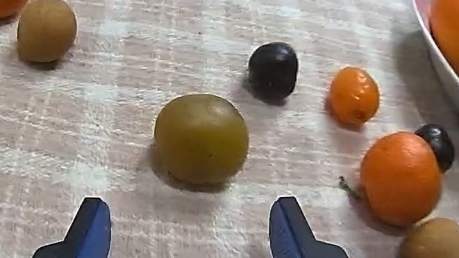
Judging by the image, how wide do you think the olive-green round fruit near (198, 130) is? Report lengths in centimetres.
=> about 3.3 centimetres
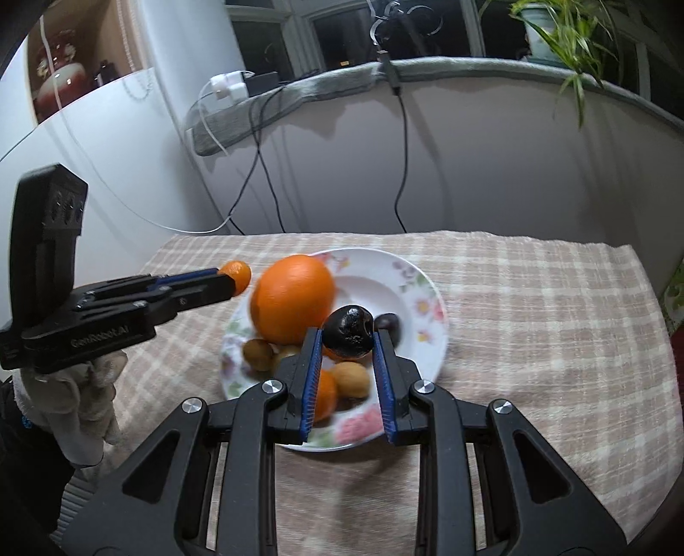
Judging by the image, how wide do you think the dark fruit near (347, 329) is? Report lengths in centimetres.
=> about 2.3 centimetres
